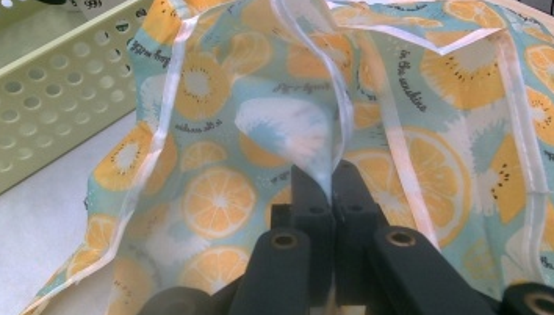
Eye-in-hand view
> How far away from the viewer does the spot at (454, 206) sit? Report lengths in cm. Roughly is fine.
16
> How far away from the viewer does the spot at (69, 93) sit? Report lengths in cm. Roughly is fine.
23
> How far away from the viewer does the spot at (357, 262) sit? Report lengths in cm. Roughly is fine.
8
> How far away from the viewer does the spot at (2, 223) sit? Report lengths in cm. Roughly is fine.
24
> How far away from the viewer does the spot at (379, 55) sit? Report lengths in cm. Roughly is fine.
16
